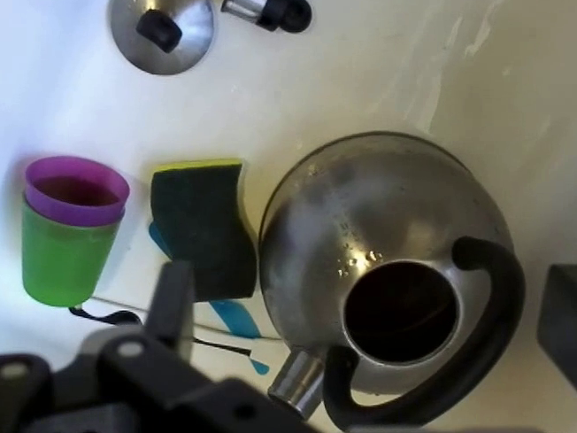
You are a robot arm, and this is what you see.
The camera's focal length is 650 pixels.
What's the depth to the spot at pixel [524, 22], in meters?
~0.497 m
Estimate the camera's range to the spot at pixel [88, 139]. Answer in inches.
~20.0 in
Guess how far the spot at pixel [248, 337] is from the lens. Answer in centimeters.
~57.6 cm
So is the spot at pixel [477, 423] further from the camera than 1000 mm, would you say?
No
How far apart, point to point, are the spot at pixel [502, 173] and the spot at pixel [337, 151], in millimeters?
~143 mm
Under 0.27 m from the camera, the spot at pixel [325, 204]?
No
